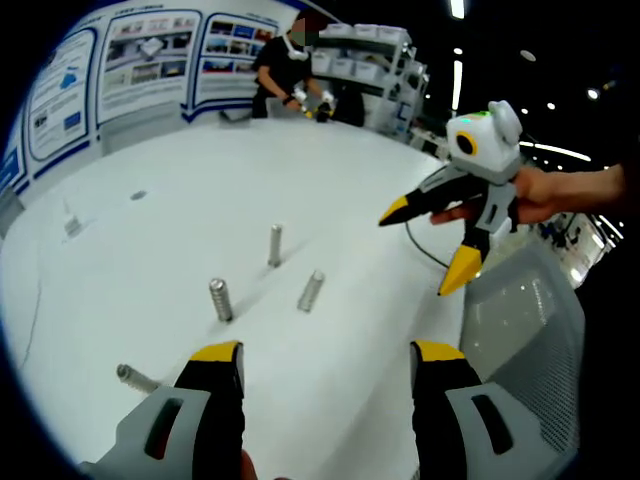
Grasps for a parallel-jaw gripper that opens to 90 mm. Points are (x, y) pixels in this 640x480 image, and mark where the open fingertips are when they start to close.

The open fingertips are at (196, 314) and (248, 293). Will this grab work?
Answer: Yes

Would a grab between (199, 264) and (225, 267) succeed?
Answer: No

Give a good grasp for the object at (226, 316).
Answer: [[216, 323], [228, 284]]

